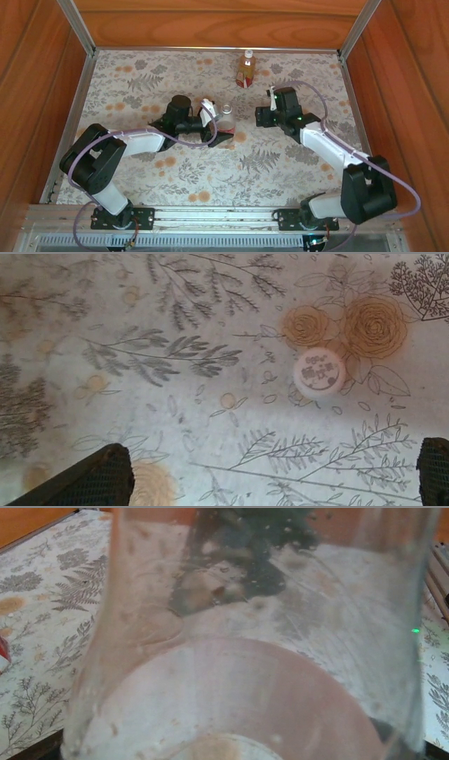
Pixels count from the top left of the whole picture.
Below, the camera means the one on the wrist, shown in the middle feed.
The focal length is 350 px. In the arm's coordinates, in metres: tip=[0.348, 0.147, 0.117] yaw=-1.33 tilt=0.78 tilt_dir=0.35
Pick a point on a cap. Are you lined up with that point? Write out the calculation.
Cap: pixel (320, 372)
Spot straight below the gripper: (296, 454)
Gap right in the image: about 0.016 m
Gap up in the image: about 0.043 m
Image right, in the arm's axes = (cos(yaw), sin(yaw)) = (cos(-1.33), sin(-1.33)) = (0.238, -0.971)
Image up, in the arm's axes = (-sin(yaw), cos(yaw)) = (0.971, 0.238)
Move = gap right * image right + gap up * image up = 0.016 * (0.238, -0.971) + 0.043 * (0.971, 0.238) = (0.046, -0.005) m
New position = tip + move = (0.348, 0.147) + (0.046, -0.005) = (0.394, 0.142) m
Distance to move = sqrt(0.046^2 + (-0.005)^2) = 0.046 m
Lined up (within 0.02 m)? 0.046 >= 0.02, so no
